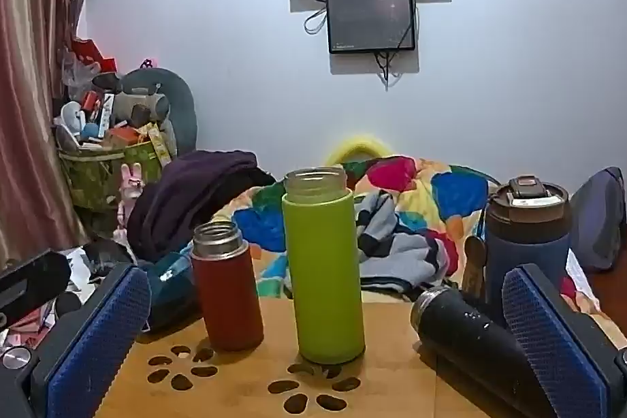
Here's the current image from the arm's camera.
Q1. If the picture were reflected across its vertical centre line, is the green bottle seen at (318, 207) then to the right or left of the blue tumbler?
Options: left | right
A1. right

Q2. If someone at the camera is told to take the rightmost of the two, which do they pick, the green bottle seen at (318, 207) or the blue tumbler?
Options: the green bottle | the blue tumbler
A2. the blue tumbler

